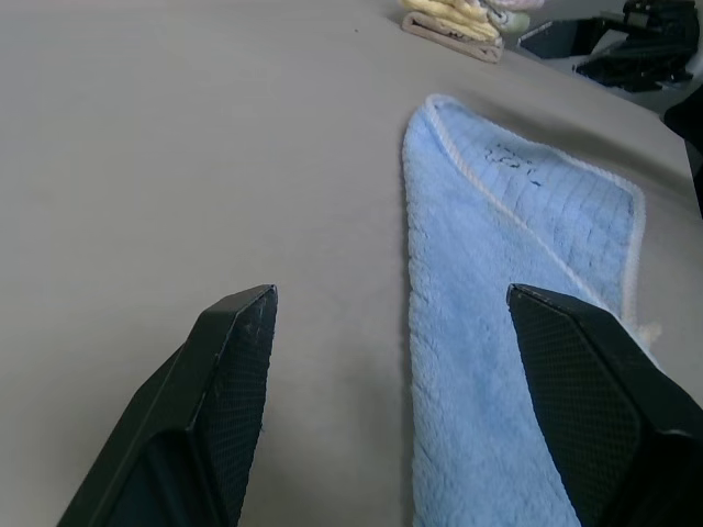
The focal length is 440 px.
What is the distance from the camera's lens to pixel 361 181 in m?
0.27

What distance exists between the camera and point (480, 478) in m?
0.14

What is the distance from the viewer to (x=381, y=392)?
0.521 ft

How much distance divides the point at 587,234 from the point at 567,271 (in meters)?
0.06

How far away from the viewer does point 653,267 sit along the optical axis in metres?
0.29

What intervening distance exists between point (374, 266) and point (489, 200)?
11.8 centimetres

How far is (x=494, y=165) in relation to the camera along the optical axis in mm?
332

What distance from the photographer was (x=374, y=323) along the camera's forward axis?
18.3 centimetres

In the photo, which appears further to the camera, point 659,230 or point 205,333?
point 659,230

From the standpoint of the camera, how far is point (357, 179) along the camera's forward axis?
0.27 m

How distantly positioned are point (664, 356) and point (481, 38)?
561mm

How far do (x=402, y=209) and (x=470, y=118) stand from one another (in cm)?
18.7

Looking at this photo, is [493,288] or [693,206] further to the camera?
[693,206]

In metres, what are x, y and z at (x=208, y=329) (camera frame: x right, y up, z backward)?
(-0.025, -0.011, -0.075)

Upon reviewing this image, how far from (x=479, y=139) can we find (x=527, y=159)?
0.142 feet

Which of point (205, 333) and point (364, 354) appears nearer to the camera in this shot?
point (205, 333)

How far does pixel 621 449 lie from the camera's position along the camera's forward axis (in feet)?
0.20

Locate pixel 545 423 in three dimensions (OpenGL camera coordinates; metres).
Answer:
(0.038, -0.031, -0.085)

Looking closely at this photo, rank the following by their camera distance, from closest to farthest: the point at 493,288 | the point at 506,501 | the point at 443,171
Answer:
the point at 506,501, the point at 493,288, the point at 443,171

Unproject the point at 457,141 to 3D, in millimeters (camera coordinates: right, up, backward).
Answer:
(85, 100, -347)

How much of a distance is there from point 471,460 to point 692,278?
248 millimetres

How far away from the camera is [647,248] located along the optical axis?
1.008 ft

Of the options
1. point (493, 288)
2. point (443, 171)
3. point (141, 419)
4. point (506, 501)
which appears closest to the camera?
point (141, 419)
